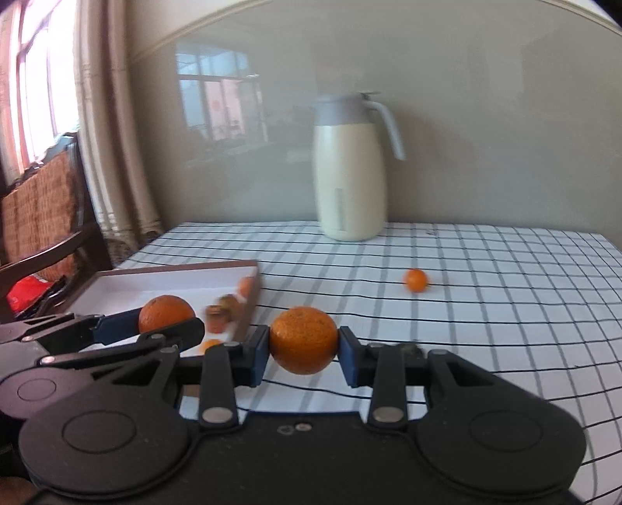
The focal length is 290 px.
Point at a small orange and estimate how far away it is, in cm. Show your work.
Position in the image: (415, 280)
Opposite edges: (416, 268), (416, 293)
Apparent size = 293 − 268 = 25 px
Real size ≈ 3.3 cm
Depth = focal length × real size ÷ apparent size = 290 × 3.3 ÷ 25 = 38.3 cm
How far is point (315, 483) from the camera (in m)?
0.04
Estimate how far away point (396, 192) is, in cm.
57.5
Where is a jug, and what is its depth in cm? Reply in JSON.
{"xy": [350, 171], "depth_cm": 47.2}
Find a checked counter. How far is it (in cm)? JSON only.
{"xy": [486, 311], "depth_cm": 31.3}
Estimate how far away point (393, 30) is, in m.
0.41
